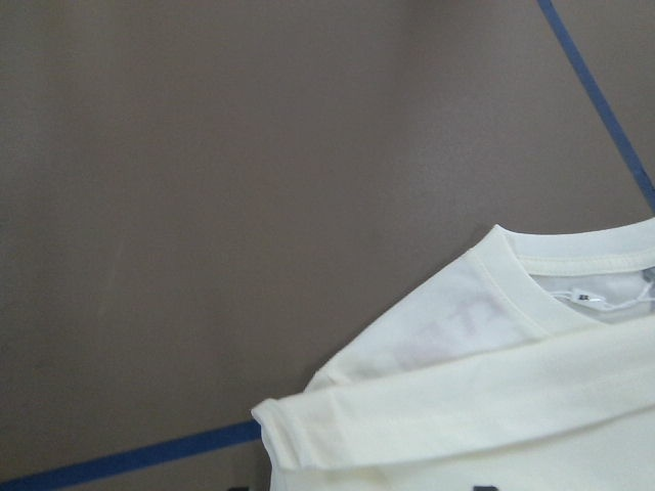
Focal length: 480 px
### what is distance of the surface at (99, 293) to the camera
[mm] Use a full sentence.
Looking through the camera, the surface at (99, 293) is about 267 mm away.

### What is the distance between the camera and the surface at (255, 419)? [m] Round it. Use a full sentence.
The surface at (255, 419) sits 0.24 m from the camera.

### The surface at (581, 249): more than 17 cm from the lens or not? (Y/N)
Y

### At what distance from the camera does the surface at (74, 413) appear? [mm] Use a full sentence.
Along the camera's viewing axis, the surface at (74, 413) is 244 mm out.

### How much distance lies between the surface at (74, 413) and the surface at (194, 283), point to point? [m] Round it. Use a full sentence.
Measured in 3D, the distance from the surface at (74, 413) to the surface at (194, 283) is 0.09 m.

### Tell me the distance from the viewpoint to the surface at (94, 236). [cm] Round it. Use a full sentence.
The camera sees the surface at (94, 236) at a depth of 28 cm.

